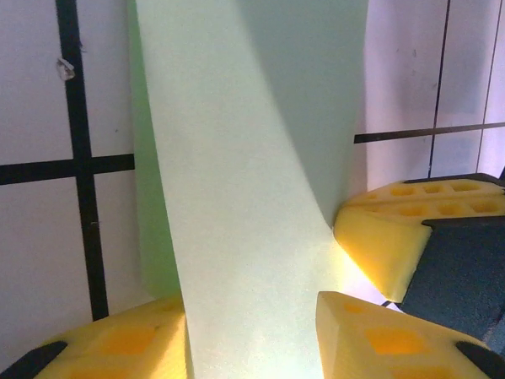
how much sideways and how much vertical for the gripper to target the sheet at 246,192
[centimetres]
Left by 0.4 cm and up by 2.1 cm.
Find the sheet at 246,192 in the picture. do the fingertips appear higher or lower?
Lower.
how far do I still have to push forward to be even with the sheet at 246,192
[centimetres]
2.9 cm.
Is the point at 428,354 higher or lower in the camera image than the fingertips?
Lower.
